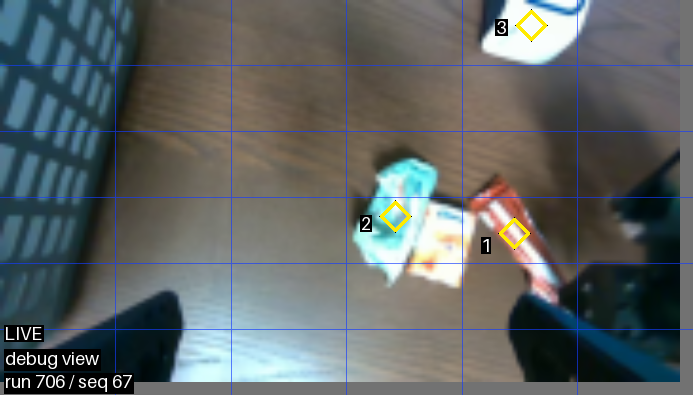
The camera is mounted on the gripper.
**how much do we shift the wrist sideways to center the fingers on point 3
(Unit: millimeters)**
189 millimetres to the right.

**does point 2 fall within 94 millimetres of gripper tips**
No.

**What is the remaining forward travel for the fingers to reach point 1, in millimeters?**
233 millimetres.

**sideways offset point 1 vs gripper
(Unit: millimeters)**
180 millimetres to the right.

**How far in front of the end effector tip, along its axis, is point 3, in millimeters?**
311 millimetres.

